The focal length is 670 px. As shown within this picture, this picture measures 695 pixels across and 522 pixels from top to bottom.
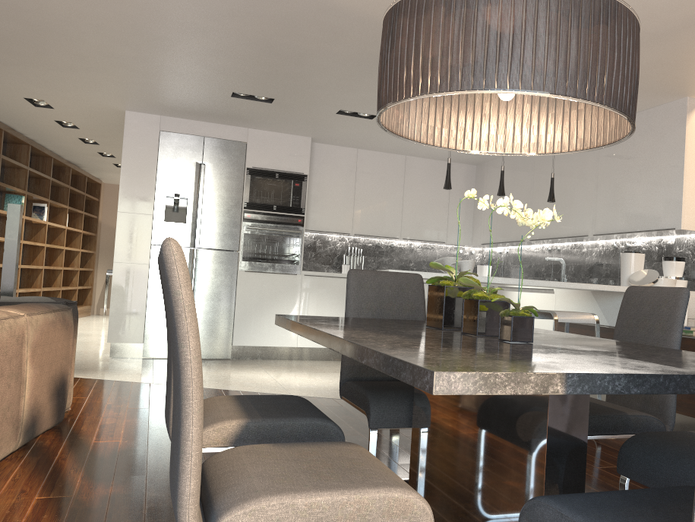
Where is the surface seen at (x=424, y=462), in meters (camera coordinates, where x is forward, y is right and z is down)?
(2.29, 0.27, 0.69)

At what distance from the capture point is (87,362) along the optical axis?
21.6 ft

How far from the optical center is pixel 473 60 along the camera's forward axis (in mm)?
1711

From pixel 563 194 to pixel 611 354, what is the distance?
5109mm

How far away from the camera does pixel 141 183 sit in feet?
23.4

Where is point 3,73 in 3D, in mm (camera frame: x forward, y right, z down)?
(6121, -2911, -1603)

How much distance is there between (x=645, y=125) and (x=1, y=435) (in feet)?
16.2

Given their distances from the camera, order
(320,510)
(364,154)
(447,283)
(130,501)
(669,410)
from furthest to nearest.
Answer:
1. (364,154)
2. (130,501)
3. (669,410)
4. (447,283)
5. (320,510)

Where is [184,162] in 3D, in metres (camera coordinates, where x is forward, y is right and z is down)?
(7.24, -1.68, -1.03)

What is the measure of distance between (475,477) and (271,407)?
26.7 inches

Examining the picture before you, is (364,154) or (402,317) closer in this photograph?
(402,317)

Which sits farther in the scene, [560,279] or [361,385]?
[560,279]

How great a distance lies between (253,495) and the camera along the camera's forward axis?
132 centimetres

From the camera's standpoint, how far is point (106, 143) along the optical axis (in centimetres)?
913

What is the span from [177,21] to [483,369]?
3.93 meters

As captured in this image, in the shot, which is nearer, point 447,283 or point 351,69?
point 447,283

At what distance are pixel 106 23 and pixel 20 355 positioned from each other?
2.45m

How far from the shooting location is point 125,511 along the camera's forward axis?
8.54 ft

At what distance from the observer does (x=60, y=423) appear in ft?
13.2

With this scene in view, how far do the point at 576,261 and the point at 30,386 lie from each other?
5.12 metres

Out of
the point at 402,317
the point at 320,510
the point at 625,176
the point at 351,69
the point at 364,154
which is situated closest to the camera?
the point at 320,510

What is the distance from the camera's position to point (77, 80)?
611 cm

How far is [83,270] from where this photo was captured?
12870 mm
